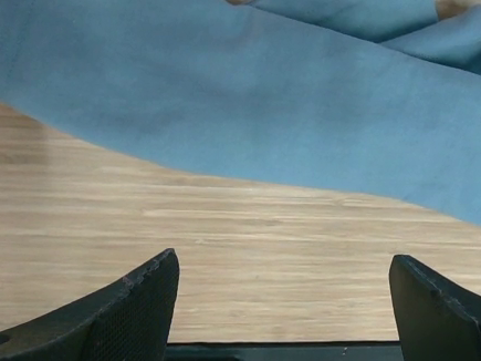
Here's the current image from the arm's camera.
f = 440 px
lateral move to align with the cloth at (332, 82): Right by 2.1 cm
